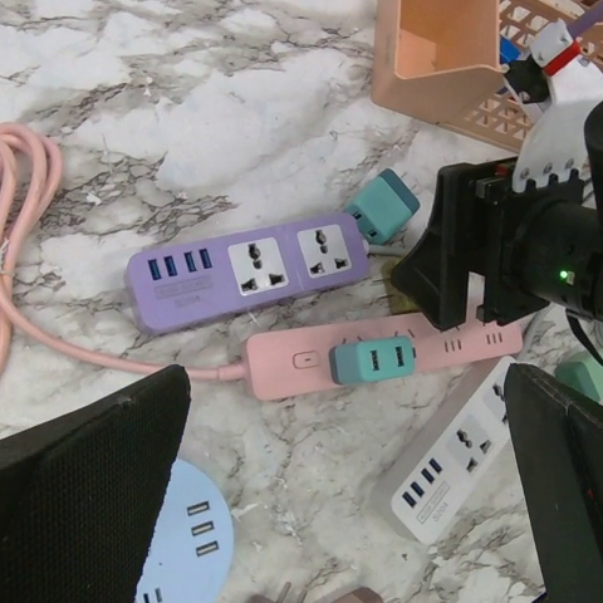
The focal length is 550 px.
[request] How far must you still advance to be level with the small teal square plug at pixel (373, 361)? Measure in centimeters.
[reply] 11.0
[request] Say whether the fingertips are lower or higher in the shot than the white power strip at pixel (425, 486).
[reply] higher
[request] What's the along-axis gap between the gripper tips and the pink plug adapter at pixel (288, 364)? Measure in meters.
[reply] 0.120
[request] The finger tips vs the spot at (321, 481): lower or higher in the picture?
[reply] higher
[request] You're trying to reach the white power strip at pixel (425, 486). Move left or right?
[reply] right
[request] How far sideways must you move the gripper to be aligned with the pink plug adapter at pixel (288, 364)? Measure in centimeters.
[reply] left 4.7
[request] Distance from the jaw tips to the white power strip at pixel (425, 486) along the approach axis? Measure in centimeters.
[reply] 6.9
